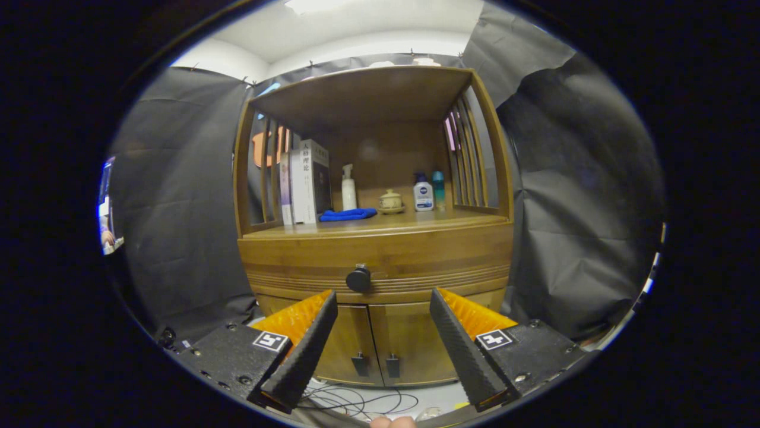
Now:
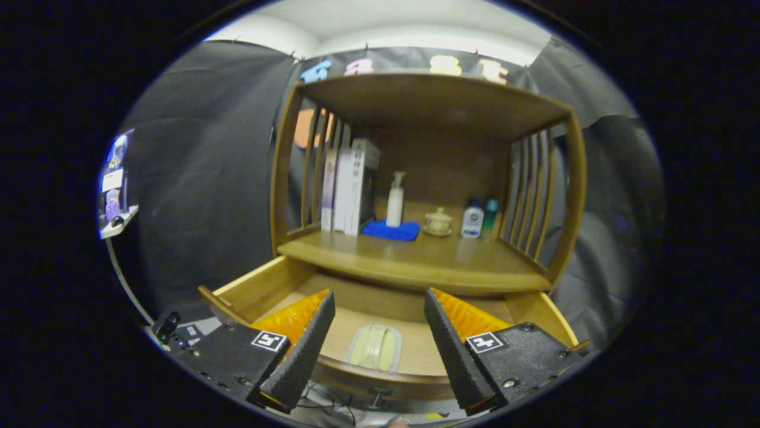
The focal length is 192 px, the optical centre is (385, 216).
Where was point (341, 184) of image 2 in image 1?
[295, 181]
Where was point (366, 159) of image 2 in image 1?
[313, 155]
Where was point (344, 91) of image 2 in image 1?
[288, 99]
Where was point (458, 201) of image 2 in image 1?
[406, 181]
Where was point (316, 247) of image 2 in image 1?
[279, 231]
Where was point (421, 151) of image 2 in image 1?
[363, 144]
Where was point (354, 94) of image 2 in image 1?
[297, 100]
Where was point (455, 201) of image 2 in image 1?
[404, 182]
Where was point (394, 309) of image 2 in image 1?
hidden
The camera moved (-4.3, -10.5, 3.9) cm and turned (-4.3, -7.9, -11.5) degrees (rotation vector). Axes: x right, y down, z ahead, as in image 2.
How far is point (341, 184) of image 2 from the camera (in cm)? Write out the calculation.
Same point in image 1: (295, 181)
Lens distortion: too large to triangulate
Depth ~ 47.0 cm
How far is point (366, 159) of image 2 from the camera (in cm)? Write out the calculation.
Same point in image 1: (313, 155)
Lens distortion: too large to triangulate
Depth ~ 46.2 cm
